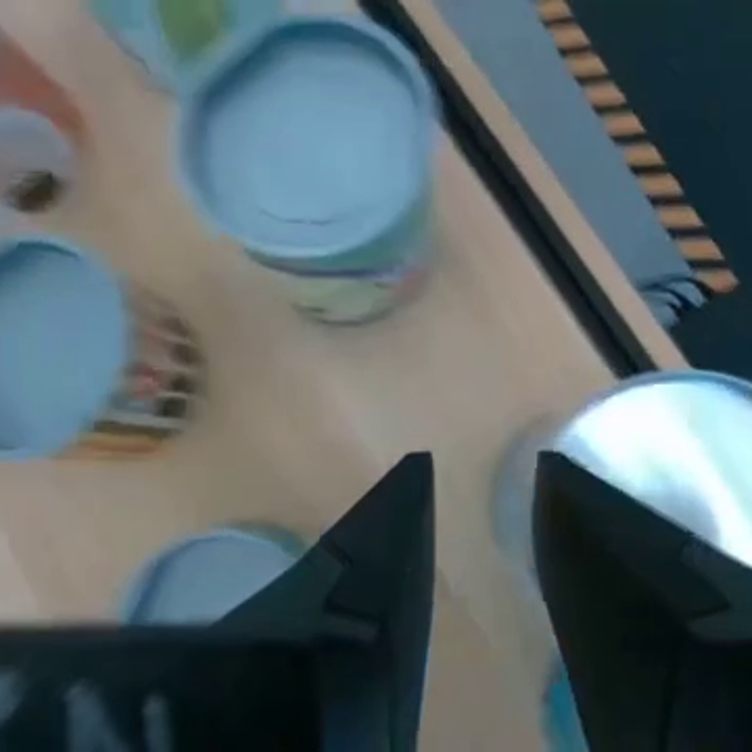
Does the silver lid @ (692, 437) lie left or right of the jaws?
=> right
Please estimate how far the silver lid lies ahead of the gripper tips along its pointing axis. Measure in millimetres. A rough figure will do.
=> about 29 mm
